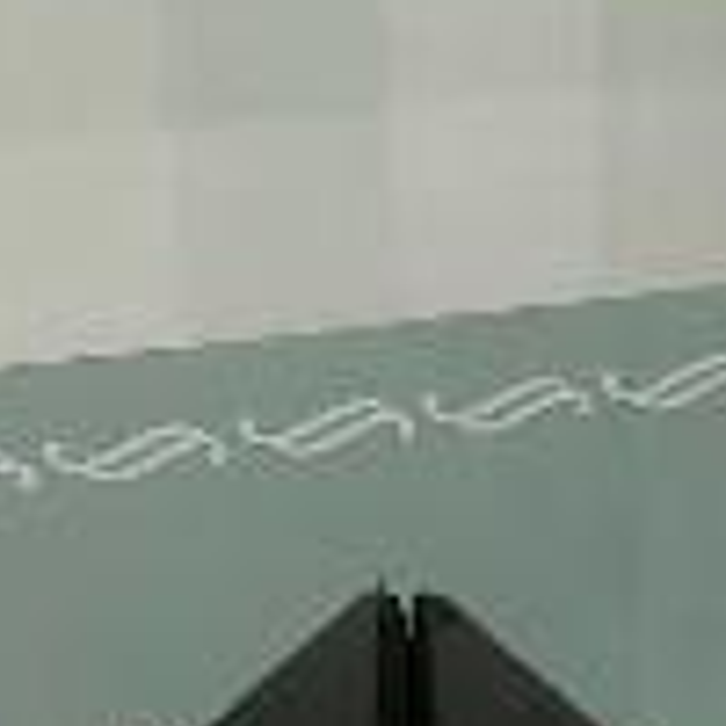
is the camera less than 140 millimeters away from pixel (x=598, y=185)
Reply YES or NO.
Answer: NO.
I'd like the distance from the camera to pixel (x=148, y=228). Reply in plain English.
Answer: Pixel (x=148, y=228) sits 30.7 centimeters from the camera.
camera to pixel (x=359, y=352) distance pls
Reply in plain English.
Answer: From the viewpoint of this photo, pixel (x=359, y=352) is 31.9 centimeters away.
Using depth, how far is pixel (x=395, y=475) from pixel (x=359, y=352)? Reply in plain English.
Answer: distance from pixel (x=395, y=475) to pixel (x=359, y=352) is roughly 2.5 centimeters
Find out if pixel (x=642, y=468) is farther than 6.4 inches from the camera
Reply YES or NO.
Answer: YES.
